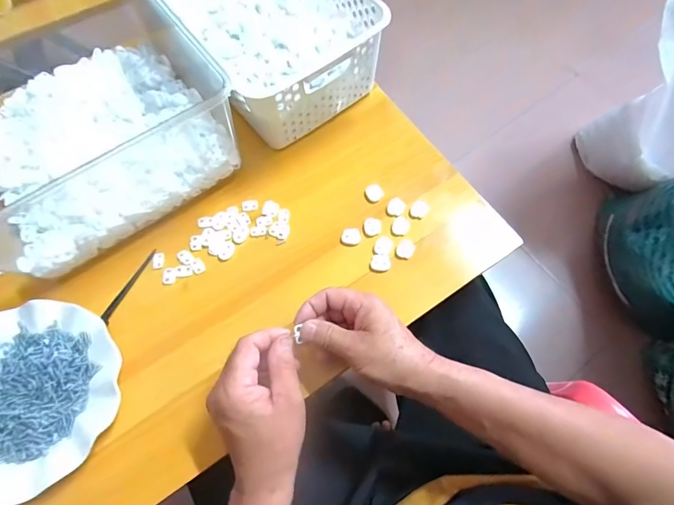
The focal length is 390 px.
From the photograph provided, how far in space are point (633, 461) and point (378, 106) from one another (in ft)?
1.509

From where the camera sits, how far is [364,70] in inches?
19.40

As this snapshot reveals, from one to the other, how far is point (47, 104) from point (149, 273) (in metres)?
0.257

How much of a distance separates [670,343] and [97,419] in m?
1.022

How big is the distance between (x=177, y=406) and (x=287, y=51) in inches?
16.30

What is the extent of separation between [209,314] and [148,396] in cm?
9.7

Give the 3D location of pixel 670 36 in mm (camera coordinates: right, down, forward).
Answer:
(583, -378, 635)

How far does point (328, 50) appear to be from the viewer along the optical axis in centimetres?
47.4

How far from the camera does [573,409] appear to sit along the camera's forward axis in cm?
30.6

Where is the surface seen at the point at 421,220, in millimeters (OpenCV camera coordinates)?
(104, -39, 463)

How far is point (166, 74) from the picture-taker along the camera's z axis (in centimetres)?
52.0

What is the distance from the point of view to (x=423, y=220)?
462 mm

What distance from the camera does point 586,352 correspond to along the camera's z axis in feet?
2.976

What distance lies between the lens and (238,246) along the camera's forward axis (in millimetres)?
467

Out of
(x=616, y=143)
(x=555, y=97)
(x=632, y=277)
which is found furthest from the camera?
(x=555, y=97)

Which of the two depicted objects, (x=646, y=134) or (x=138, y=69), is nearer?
(x=138, y=69)

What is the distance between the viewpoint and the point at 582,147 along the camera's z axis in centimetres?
101.6

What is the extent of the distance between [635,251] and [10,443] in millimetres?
994

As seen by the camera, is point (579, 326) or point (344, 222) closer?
point (344, 222)

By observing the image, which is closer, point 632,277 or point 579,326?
point 632,277

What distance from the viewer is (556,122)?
106.2 cm

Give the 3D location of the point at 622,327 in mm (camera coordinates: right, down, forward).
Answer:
(671, 175, 859)

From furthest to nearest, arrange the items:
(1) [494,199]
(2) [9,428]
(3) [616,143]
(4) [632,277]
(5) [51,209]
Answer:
1. (1) [494,199]
2. (3) [616,143]
3. (4) [632,277]
4. (5) [51,209]
5. (2) [9,428]
